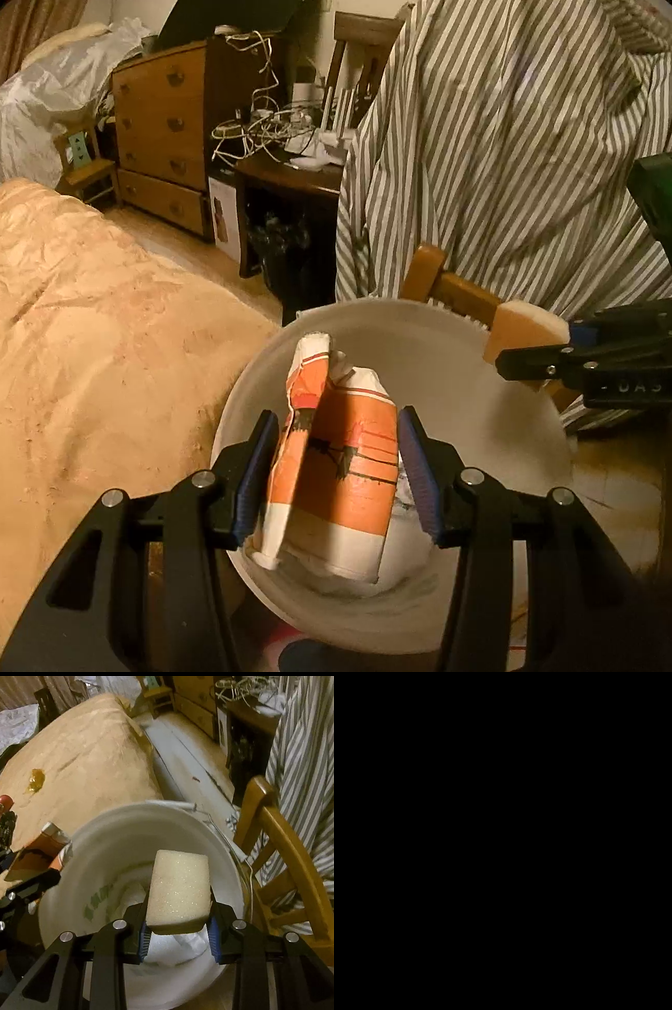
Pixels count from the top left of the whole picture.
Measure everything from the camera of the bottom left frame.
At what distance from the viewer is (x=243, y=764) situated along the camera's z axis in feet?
2.059

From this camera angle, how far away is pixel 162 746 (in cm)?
120.8

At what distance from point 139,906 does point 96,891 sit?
0.242 m

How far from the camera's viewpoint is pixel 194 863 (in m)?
0.105

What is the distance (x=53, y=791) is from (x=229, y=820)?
0.723 metres

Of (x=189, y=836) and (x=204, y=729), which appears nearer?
(x=189, y=836)

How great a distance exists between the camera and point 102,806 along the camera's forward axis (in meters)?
0.285

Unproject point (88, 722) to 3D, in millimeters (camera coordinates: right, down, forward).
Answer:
(-343, -507, 579)

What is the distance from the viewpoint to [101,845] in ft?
0.863

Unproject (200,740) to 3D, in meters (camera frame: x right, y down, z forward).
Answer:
(0.233, -0.764, 1.161)

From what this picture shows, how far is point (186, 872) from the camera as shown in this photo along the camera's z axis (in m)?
0.101

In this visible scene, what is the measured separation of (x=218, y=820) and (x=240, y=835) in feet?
1.862

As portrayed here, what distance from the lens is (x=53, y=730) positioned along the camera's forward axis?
2.548 feet

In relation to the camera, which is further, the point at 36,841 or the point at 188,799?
the point at 188,799

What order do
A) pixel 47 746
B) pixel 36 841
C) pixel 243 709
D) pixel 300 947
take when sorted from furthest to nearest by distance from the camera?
pixel 47 746 > pixel 243 709 > pixel 36 841 > pixel 300 947

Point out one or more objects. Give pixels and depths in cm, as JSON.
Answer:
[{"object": "wooden chair", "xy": [292, 856], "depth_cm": 17.7}, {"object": "pale foam sponge block", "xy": [179, 889], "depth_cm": 9.3}]

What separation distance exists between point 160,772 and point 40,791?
0.798 metres

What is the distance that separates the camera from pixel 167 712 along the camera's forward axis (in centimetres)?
151.6
